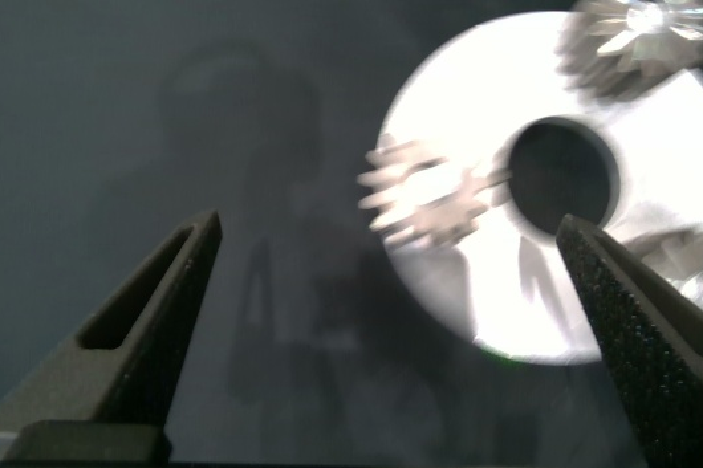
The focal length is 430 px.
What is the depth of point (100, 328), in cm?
8.0
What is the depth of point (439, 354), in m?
0.17
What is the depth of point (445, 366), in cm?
17.1
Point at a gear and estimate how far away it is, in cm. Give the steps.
Position in the image: (426, 199)
Edge pixels: (410, 242), (441, 155)
Size in the image = √((441 - 410)² + (242 - 155)²) = 92 px
Real size ≈ 3.6 cm
Depth = focal length · real size / size in the image = 430 · 3.6 / 92 = 16.8 cm
